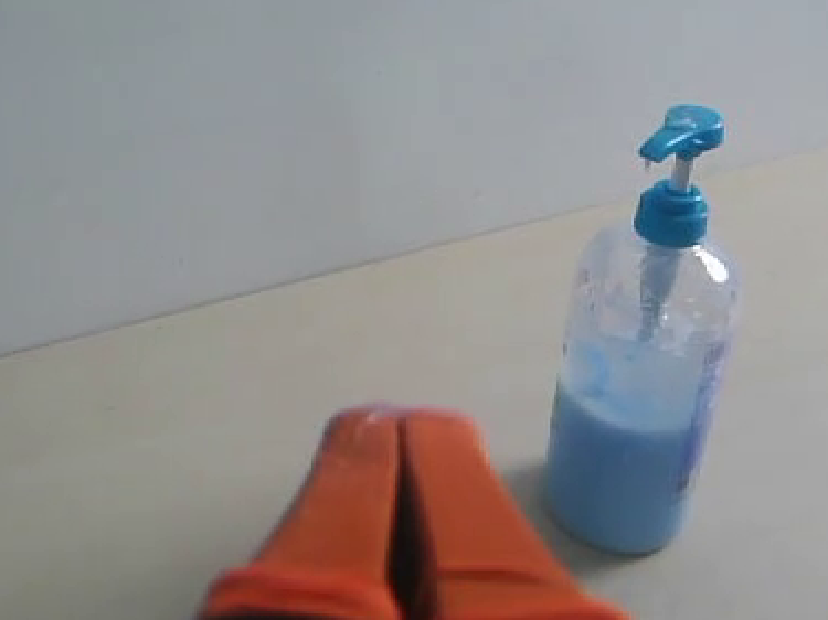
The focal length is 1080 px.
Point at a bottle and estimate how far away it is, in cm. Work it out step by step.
Position in the image: (645, 369)
Opposite edges: (567, 313), (730, 343)
Apparent span = √((730 - 567)² + (343 - 313)²) = 166 px
Physical span ≈ 8.2 cm
Depth = focal length × physical span / apparent span = 1080 × 8.2 / 166 = 53.3 cm
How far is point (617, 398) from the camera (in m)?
0.560
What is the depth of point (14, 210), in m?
0.691
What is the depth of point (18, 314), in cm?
72.9
